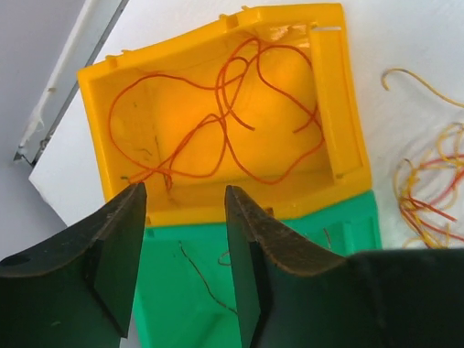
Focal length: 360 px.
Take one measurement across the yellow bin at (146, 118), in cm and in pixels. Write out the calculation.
Physical span ≈ 17.9 cm
Edges: (93, 142), (354, 98)
Span in the image = √((354 - 93)² + (142 - 98)²) = 265 px
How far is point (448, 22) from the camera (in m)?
0.22
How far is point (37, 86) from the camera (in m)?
0.39
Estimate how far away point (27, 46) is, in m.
0.34
